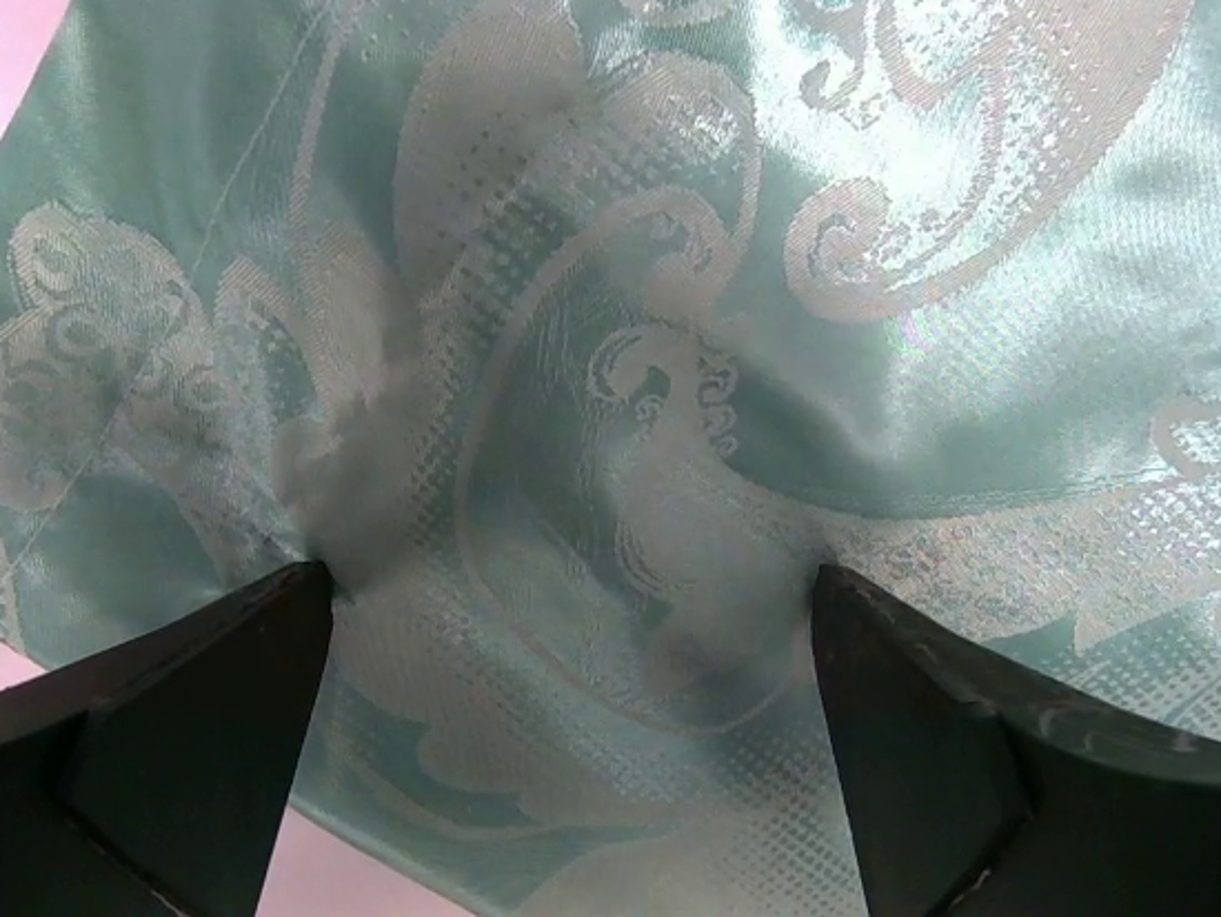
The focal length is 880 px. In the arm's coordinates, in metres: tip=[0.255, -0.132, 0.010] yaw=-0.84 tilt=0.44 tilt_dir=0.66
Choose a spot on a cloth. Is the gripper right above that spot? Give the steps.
Cloth: at (633, 276)
Spot straight below the gripper: (564, 583)
Gap right in the picture: about 0.011 m
Gap up in the picture: about 0.053 m
Picture right, in the arm's axes = (cos(yaw), sin(yaw)) = (cos(-0.84), sin(-0.84)) = (0.667, -0.745)
Picture up, in the arm's axes = (-sin(yaw), cos(yaw)) = (0.745, 0.667)
Move = gap right * picture right + gap up * picture up = 0.011 * (0.667, -0.745) + 0.053 * (0.745, 0.667) = (0.047, 0.027) m
Target = tip + move = (0.255, -0.132) + (0.047, 0.027) = (0.302, -0.105) m
Distance to move = sqrt(0.047^2 + 0.027^2) = 0.054 m
Lined up (within 0.02 m)? 0.054 >= 0.02, so no
